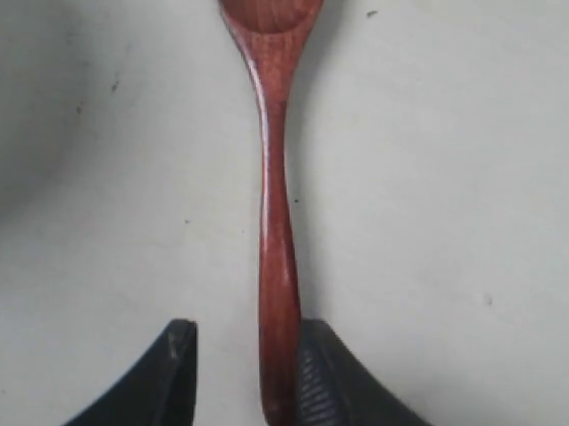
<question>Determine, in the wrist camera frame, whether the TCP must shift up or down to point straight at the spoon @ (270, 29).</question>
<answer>Up, in its own frame.</answer>
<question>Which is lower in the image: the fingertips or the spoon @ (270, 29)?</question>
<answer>The fingertips are lower in the image.</answer>
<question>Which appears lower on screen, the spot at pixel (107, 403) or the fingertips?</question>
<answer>In the photo, the spot at pixel (107, 403) appears lower than the fingertips.</answer>
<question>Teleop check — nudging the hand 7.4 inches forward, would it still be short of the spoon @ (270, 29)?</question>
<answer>No</answer>
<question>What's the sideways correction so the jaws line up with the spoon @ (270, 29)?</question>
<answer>0.3 inches to the right to line up with the spoon @ (270, 29).</answer>
